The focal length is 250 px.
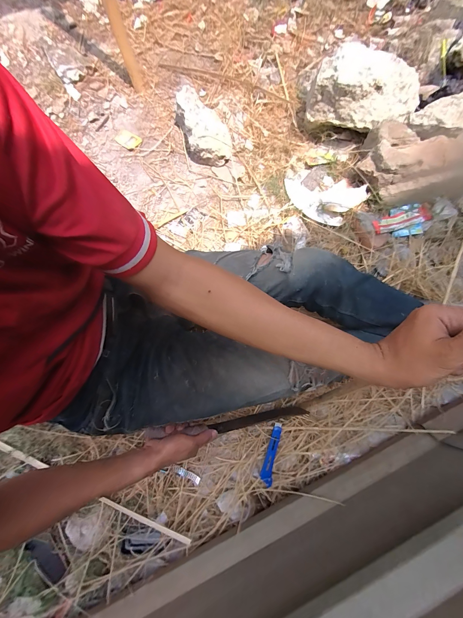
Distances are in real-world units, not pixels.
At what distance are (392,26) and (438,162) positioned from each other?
819 mm

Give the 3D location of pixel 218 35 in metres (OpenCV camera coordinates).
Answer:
(-0.058, -1.203, 1.085)

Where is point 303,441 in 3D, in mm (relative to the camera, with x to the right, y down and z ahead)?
(190, 351, 652)

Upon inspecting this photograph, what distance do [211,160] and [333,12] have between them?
872 millimetres

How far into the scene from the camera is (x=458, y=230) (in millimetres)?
802

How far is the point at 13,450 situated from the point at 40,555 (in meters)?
0.26

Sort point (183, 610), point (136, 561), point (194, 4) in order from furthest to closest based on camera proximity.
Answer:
point (194, 4) > point (136, 561) > point (183, 610)

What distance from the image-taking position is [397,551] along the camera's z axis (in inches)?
14.53

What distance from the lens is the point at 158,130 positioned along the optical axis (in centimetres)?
100.8

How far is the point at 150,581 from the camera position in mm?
547

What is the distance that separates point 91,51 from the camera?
1.09 m

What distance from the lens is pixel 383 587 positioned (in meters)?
0.33

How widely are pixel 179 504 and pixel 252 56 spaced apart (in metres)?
1.62

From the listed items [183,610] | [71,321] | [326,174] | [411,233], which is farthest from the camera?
[326,174]

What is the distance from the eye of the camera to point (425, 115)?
81.7 centimetres

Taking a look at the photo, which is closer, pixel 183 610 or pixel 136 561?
pixel 183 610

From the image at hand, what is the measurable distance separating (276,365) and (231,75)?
1215mm

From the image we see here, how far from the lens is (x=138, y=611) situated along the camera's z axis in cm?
52.1

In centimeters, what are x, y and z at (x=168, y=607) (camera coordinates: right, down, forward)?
(-13.2, 62.4, 51.6)

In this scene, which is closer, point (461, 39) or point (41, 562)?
point (41, 562)

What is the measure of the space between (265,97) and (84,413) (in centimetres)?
124.8

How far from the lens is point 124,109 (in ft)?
3.34

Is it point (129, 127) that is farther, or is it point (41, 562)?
point (129, 127)
